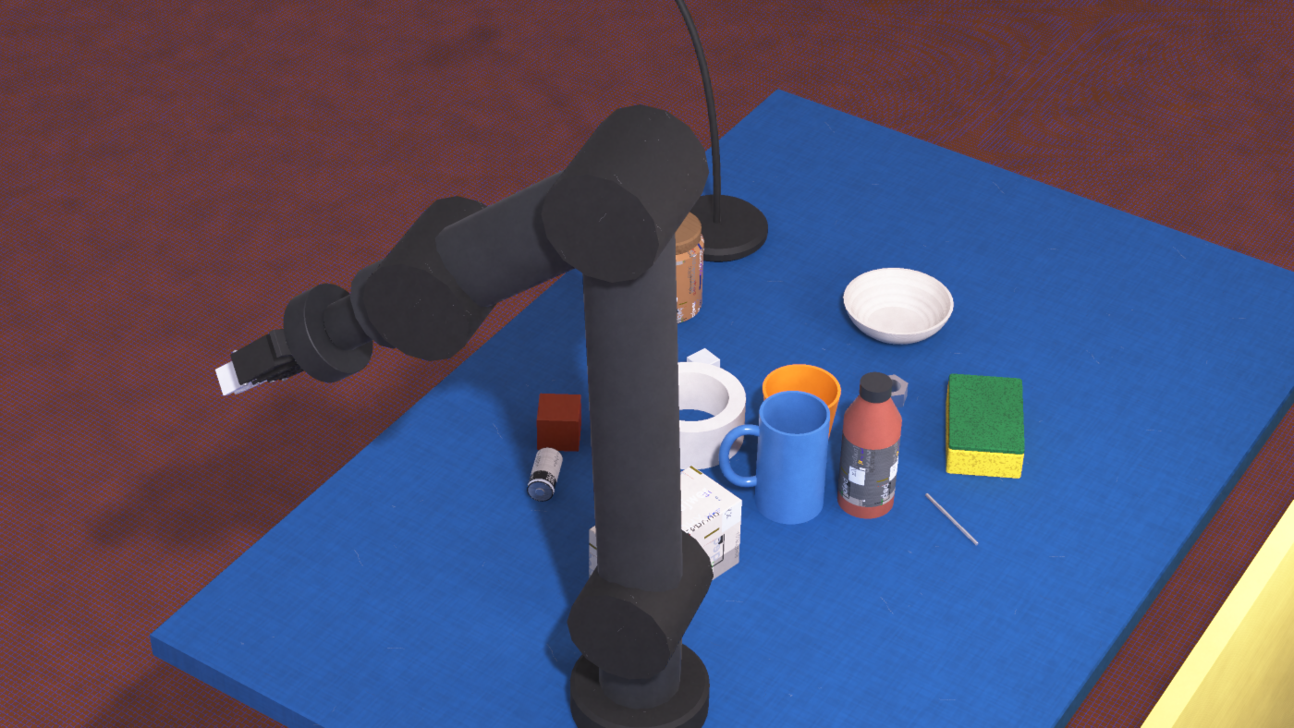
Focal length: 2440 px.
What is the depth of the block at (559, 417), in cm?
239.6
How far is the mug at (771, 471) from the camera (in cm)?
236.2
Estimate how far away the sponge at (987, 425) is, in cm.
234.6
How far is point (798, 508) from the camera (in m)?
2.31
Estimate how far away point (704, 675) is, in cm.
212.0
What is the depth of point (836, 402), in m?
2.34
